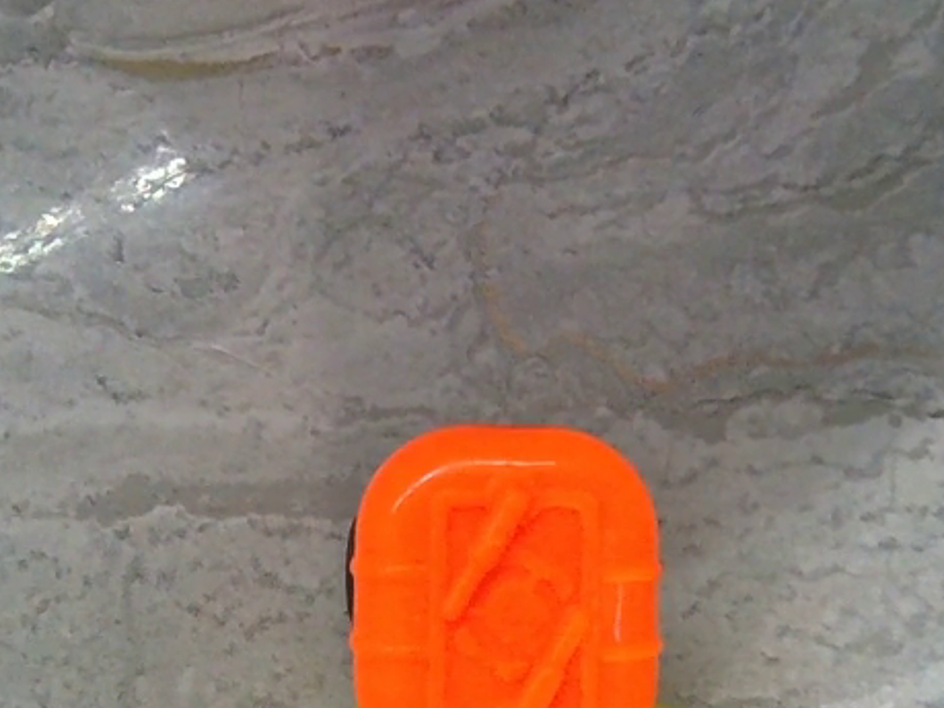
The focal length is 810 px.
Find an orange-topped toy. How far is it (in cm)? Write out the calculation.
Position in the image: (504, 567)
Edges: (354, 608), (657, 608)
Size in the image = 657 - 354 = 303 px
Real size ≈ 2.5 cm
Distance from the camera = focal length * real size / size in the image = 810 * 2.5 / 303 = 6.7 cm
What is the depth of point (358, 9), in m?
0.10
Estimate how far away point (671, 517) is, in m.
0.10
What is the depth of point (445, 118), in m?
0.10
